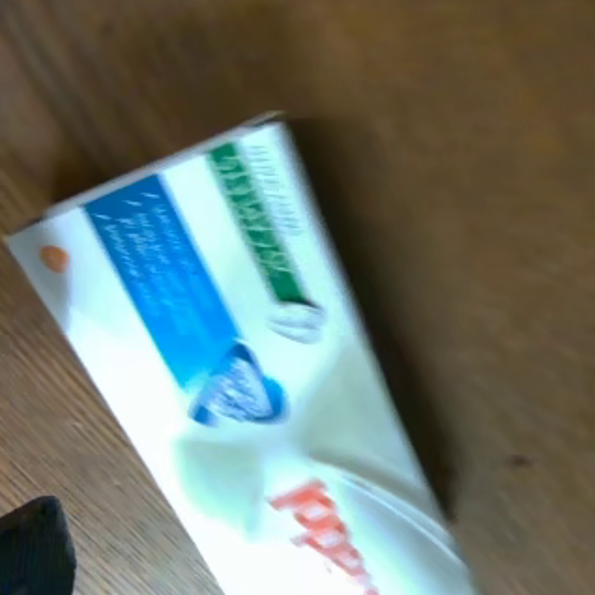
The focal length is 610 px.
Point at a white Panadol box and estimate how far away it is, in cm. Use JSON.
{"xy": [178, 264], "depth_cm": 11.1}
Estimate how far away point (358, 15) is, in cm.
13.2
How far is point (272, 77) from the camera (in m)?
0.131
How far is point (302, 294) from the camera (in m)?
0.116
